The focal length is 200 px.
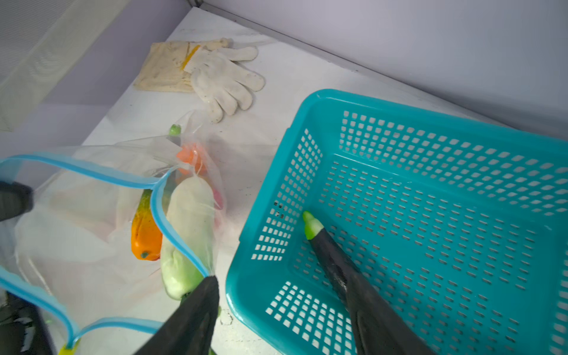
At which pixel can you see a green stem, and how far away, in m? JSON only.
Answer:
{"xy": [312, 227], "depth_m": 0.283}

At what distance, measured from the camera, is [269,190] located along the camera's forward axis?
233mm

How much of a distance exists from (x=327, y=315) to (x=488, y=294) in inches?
7.49

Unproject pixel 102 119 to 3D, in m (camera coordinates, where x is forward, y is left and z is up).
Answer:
(0.517, 0.462, 0.125)

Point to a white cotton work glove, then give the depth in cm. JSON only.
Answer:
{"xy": [227, 80], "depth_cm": 42.8}

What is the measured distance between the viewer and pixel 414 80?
331 mm

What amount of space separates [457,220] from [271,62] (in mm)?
408

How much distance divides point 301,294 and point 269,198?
0.442 feet

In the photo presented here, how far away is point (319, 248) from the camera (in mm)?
268

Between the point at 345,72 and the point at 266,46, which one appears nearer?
the point at 345,72

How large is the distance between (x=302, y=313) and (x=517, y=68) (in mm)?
366

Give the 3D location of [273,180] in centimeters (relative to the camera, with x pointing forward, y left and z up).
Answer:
(23.5, 0.9, -0.9)

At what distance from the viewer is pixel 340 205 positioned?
304 mm

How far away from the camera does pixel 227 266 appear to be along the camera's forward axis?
0.326 meters

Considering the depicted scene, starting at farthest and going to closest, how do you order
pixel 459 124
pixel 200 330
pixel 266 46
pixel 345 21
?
1. pixel 266 46
2. pixel 345 21
3. pixel 459 124
4. pixel 200 330

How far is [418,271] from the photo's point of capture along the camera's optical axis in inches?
10.15

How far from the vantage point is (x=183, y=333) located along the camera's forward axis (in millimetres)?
64

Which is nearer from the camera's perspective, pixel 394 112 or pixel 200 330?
pixel 200 330

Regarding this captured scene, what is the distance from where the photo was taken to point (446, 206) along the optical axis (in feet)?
0.885
